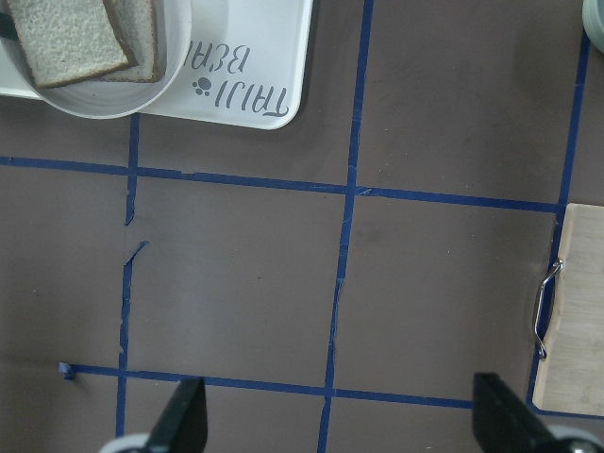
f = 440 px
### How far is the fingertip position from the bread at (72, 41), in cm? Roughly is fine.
44

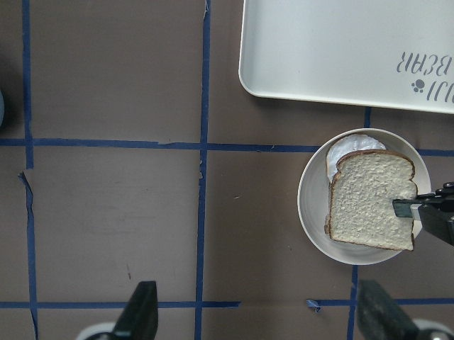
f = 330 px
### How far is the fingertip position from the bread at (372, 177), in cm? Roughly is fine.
34

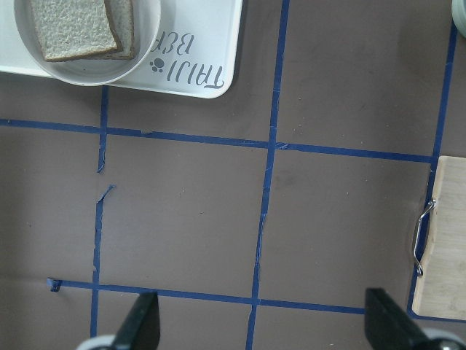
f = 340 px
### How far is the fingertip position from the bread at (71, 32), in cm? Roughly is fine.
43

